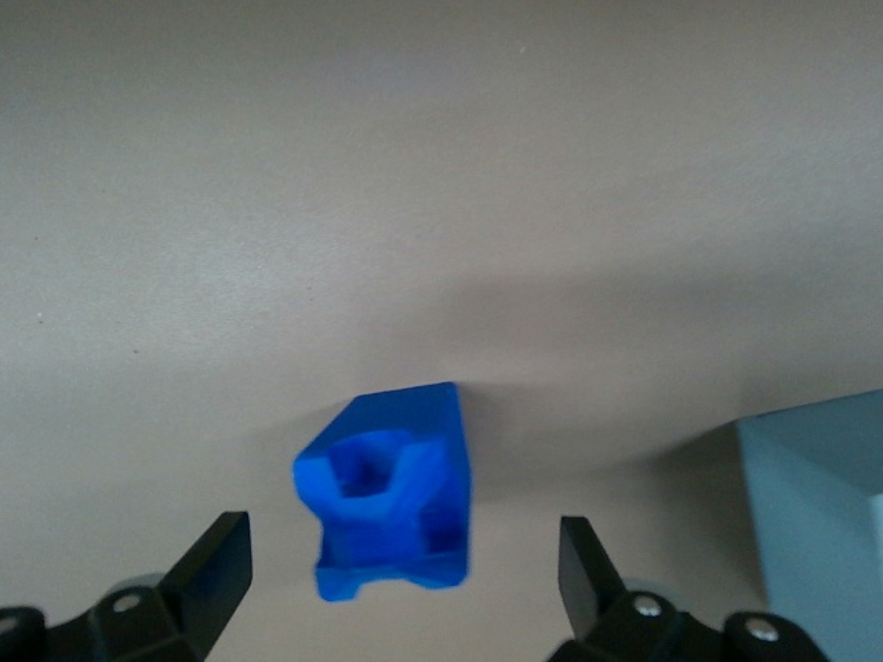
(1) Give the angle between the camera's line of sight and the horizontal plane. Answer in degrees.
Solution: 84°.
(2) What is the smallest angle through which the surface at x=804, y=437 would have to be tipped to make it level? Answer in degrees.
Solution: 88°.
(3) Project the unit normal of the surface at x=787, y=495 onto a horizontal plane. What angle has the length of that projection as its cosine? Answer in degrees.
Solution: 2°.
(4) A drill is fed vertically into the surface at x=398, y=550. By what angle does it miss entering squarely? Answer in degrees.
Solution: 10°.
